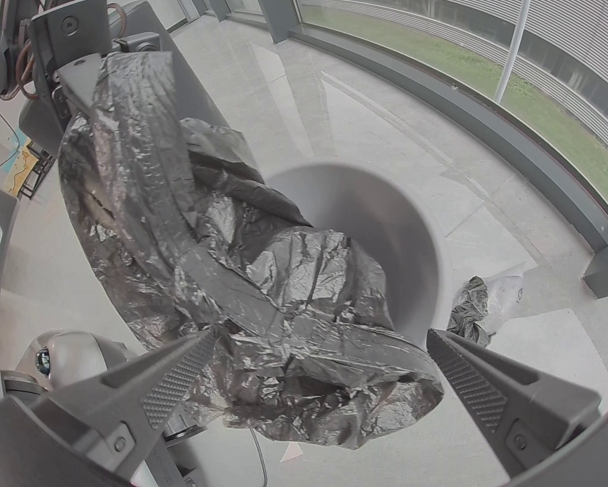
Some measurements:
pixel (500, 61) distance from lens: 278 millimetres
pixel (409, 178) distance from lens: 427 millimetres
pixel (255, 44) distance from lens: 937 millimetres
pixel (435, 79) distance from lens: 446 millimetres
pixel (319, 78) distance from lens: 639 millimetres
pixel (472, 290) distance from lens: 292 millimetres
